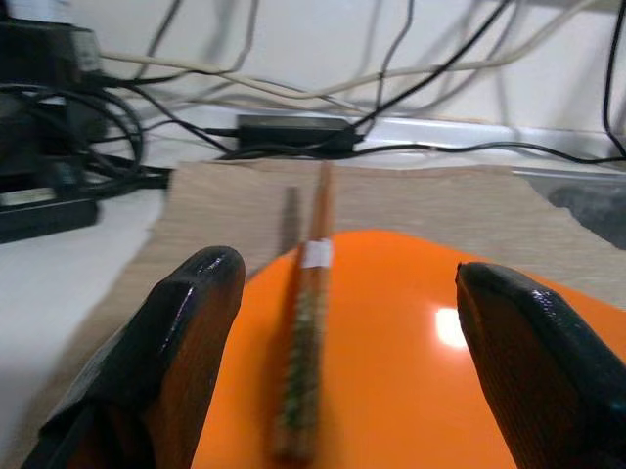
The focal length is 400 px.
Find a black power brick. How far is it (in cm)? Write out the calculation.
Position in the image: (255, 129)
Edge pixels: (237, 133), (360, 138)
Size in pixels = √((360 - 237)² + (138 - 133)²) = 123 px
True size ≈ 14.2 cm
Distance from the camera = focal length × true size / size in pixels = 400 × 14.2 / 123 = 46.2 cm
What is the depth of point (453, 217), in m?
0.328
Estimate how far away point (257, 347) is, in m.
0.166
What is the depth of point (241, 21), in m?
0.443
